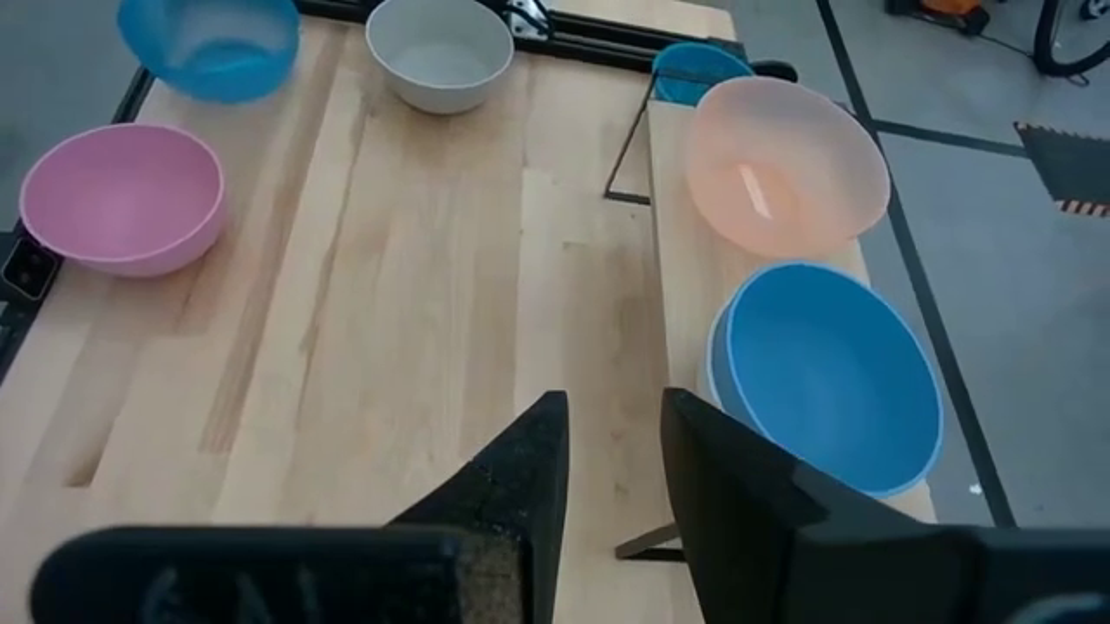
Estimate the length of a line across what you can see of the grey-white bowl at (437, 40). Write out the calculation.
True size ≈ 16.4 cm
Opposite edges: (373, 57), (512, 57)
Size in pixels = 512 − 373 = 139 px
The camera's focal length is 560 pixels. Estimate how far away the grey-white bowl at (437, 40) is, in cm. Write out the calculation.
Distance = focal length × true size ÷ size in pixels = 560 × 16.4 ÷ 139 = 66.1 cm
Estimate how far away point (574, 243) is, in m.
0.63
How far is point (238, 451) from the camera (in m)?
0.46
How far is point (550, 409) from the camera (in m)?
0.10
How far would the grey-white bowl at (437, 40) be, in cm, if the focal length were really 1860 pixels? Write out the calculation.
Distance = focal length × true size ÷ size in pixels = 1860 × 16.4 ÷ 139 = 219.5 cm
